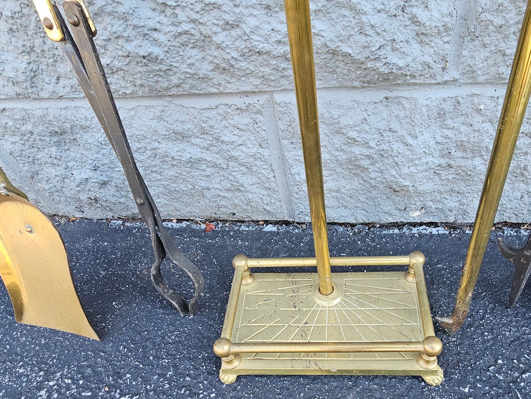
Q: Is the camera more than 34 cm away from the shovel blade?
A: Yes.
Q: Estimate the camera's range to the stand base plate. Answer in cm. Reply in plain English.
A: Estimated at 53.1 cm.
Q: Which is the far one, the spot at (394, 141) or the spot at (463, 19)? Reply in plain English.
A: The spot at (394, 141) is further.
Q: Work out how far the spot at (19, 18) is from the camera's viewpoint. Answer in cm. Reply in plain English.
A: The spot at (19, 18) sits about 53.2 cm away.
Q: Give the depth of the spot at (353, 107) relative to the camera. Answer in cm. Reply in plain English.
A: The camera is 57.3 cm from the spot at (353, 107).
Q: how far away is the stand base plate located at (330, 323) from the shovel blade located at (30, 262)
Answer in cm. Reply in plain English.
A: 31.8 cm or so.
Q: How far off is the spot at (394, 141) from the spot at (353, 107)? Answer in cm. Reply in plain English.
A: Close to 6.4 cm.
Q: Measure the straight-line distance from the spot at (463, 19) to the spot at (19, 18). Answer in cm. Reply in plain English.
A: 44.6 cm or so.
